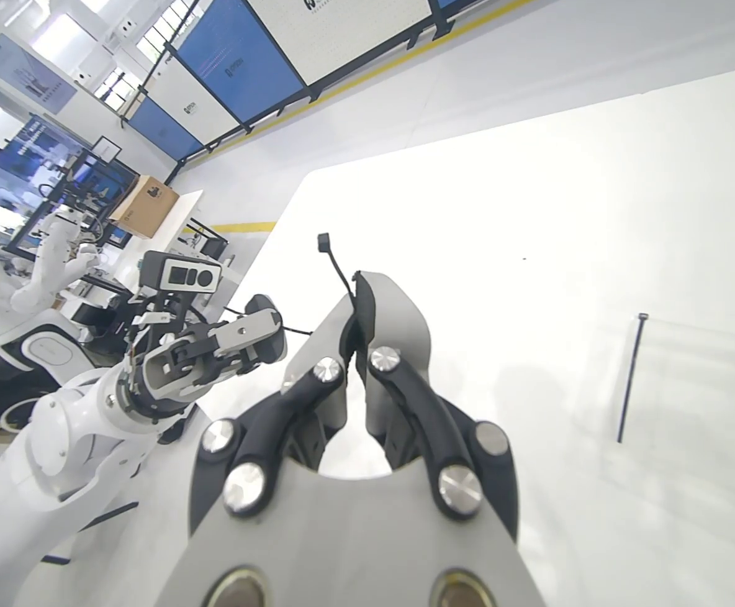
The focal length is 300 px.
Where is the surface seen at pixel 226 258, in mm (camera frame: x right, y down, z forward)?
(-1051, -347, 2077)

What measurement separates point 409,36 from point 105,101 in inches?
178.29

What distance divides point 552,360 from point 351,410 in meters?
0.218

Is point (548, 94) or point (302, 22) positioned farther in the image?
point (302, 22)

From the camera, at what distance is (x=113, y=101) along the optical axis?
12.687 feet

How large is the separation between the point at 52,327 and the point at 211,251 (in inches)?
42.73

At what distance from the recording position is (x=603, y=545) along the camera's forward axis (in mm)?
193

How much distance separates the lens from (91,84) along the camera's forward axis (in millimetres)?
3734

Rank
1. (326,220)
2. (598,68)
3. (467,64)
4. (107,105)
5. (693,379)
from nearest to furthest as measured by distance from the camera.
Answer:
(693,379) → (326,220) → (598,68) → (467,64) → (107,105)

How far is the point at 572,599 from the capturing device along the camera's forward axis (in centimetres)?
19.1

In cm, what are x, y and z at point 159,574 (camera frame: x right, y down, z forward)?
(-98.9, 128.4, 133.1)

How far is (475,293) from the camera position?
32.2 cm

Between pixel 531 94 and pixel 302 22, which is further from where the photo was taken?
pixel 302 22

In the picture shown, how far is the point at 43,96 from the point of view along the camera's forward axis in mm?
3204

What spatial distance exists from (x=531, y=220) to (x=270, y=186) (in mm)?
2341

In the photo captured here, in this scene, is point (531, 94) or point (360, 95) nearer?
point (531, 94)

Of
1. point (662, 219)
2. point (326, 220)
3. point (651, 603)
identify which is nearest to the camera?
point (651, 603)

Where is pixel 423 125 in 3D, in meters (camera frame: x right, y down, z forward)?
(0.322, -1.003, 1.544)

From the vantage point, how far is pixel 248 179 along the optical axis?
2.604 m

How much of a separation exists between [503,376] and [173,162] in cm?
555.3

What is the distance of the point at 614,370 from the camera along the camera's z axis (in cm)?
23.0

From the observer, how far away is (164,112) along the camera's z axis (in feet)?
11.150

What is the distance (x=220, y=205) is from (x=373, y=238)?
280.9cm
